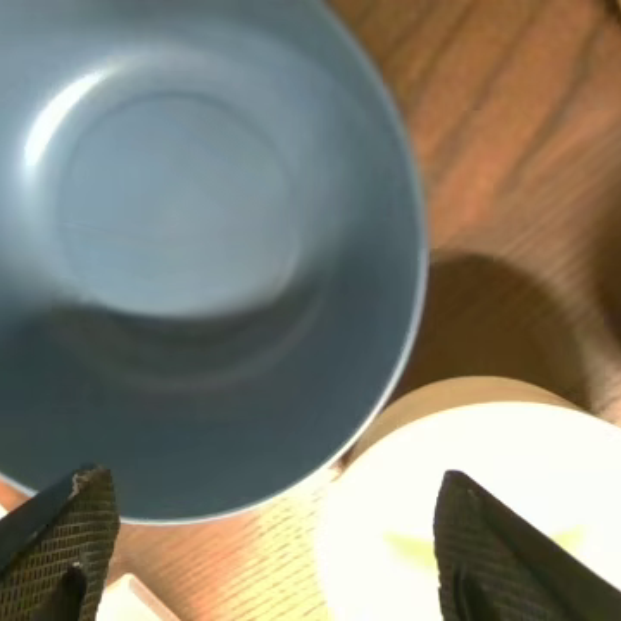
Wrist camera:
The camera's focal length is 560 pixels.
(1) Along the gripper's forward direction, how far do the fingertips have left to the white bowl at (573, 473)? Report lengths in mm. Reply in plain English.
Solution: Around 89 millimetres to go.
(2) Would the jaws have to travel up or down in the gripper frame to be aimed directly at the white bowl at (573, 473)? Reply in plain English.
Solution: It's down in the gripper's frame.
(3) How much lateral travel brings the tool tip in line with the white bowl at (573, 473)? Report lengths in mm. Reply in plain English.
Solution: From here, 111 millimetres right.
